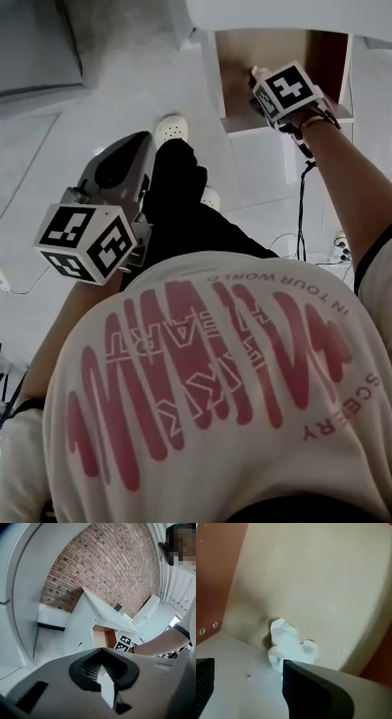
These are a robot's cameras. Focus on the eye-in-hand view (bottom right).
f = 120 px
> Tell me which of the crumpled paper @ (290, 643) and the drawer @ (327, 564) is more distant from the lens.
The crumpled paper.
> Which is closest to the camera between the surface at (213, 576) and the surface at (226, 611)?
The surface at (213, 576).
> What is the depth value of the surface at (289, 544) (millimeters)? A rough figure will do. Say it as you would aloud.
One hundred fifty-six millimetres.
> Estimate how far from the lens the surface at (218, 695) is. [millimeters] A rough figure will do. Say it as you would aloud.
One hundred six millimetres.
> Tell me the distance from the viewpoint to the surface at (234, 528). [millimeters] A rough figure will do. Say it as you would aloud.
One hundred ten millimetres.
